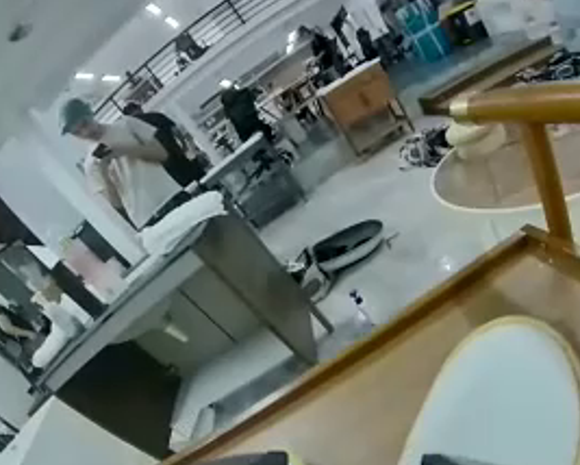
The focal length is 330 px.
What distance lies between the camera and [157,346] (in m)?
1.376

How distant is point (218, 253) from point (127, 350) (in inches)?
31.59

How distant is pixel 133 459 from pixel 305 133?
4264 millimetres

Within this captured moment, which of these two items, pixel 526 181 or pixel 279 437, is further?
pixel 526 181

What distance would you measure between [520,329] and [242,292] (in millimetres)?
720

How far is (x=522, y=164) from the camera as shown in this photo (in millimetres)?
811

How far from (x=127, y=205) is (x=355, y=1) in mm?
5373

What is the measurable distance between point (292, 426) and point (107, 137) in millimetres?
1908

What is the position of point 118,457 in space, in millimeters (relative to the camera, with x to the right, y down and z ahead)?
(-1031, 1210, 1514)

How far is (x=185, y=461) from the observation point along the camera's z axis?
281 millimetres

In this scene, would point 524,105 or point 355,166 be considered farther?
point 355,166

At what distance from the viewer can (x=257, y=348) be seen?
1.267 meters

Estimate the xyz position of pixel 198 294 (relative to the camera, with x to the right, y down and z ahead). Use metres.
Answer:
(-0.373, 0.242, 1.308)

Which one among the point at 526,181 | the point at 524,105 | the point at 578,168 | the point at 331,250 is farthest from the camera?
the point at 331,250

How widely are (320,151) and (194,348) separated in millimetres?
2525

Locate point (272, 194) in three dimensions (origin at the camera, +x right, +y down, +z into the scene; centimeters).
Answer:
(-18.1, -39.5, 345.5)

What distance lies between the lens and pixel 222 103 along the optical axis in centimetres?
393.2

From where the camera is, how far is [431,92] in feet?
9.642

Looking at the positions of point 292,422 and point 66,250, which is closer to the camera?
point 292,422

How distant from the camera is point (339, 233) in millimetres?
1875

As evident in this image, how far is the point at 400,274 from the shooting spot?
54.44 inches

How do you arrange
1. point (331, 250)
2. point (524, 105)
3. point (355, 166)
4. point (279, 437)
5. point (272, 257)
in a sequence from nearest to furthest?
1. point (524, 105)
2. point (279, 437)
3. point (272, 257)
4. point (331, 250)
5. point (355, 166)

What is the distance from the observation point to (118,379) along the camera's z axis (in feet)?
3.766
